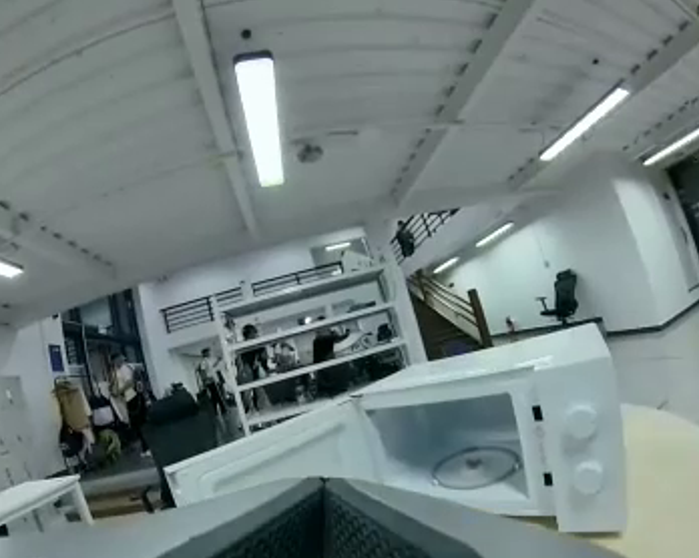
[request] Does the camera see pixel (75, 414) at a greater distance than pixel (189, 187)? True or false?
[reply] True.
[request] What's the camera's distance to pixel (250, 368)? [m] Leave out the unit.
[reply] 3.11
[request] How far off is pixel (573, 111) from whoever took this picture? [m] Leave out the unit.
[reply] 3.05
